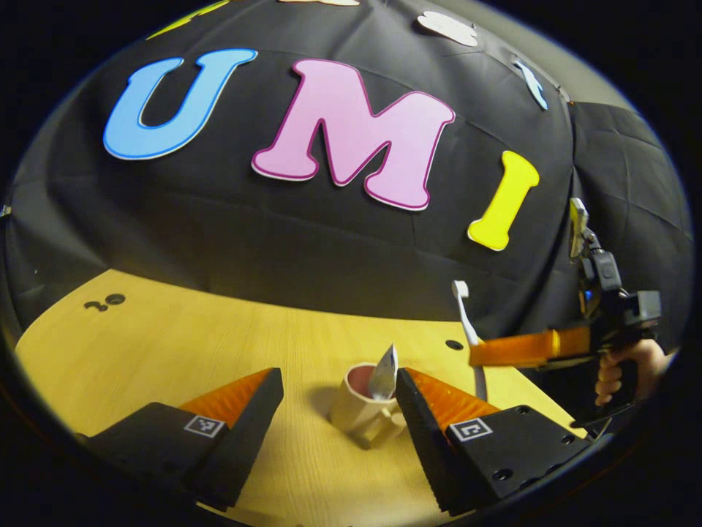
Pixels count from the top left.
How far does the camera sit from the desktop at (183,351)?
That's 291 mm.
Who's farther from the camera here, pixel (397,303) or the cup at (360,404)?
The farther one is pixel (397,303).
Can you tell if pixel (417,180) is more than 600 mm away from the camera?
no
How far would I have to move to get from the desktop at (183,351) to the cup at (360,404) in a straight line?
approx 301 mm
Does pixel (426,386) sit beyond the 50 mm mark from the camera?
yes
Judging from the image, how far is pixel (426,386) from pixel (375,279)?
Looks like 428 mm.
